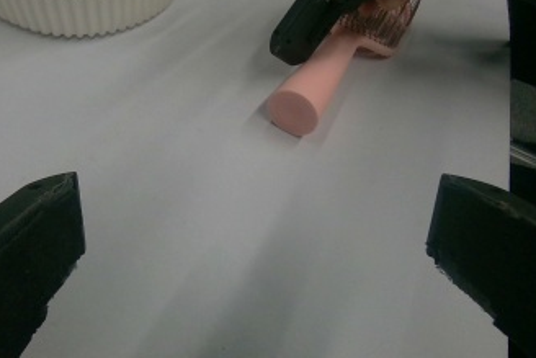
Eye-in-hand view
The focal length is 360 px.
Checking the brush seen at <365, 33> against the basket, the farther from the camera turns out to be the brush.
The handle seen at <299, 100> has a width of 27 mm.
